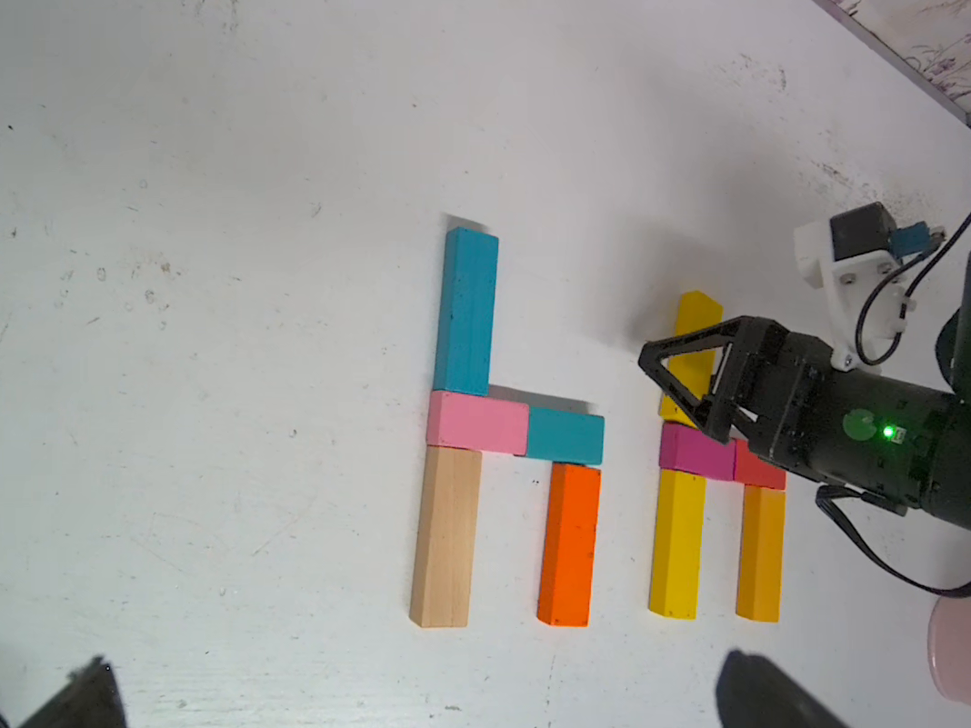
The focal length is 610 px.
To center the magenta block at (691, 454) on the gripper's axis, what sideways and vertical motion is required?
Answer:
Right: 17.9 cm, then down: 16.6 cm
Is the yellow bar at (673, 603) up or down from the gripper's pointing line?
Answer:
Down
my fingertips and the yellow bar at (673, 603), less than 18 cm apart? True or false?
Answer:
False
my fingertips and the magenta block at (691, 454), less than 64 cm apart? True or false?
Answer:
True
